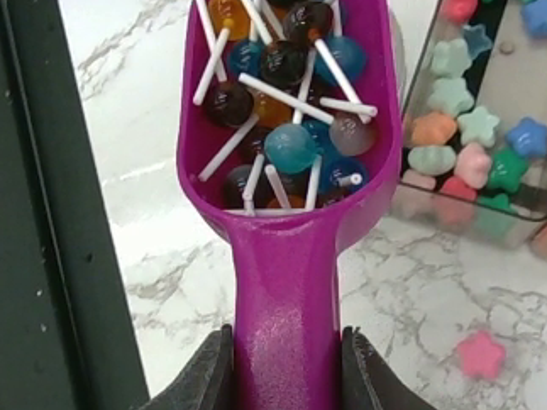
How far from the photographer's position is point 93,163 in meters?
0.393

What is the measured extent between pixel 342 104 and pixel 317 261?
0.054m

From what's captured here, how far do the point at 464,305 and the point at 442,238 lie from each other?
0.038 m

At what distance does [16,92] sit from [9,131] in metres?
0.027

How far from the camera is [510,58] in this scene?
37.7 cm

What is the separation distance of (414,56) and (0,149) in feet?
0.806

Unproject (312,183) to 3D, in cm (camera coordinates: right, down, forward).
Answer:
(1.0, -0.5, 17.7)

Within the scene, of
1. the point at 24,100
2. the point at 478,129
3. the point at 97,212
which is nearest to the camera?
the point at 478,129

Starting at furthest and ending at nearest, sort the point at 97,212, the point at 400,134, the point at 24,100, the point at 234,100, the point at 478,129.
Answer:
the point at 24,100 → the point at 97,212 → the point at 478,129 → the point at 234,100 → the point at 400,134

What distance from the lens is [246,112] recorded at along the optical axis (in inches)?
7.31

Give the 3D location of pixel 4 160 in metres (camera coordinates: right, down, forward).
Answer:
(-0.156, -0.025, 0.393)

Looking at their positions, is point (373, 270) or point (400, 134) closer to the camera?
point (400, 134)

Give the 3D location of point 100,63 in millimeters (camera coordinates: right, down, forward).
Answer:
(-103, -83, 407)

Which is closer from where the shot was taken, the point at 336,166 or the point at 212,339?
the point at 212,339

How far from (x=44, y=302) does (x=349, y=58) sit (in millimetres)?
254

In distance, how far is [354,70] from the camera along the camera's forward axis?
0.603 ft

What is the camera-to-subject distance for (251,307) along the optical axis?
0.449 feet

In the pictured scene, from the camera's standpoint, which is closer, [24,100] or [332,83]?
[332,83]

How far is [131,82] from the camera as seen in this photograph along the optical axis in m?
0.401

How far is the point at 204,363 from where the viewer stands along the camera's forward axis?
122 mm

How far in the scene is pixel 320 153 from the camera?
181 mm

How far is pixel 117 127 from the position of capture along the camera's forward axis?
394mm

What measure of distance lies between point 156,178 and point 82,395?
0.415 ft
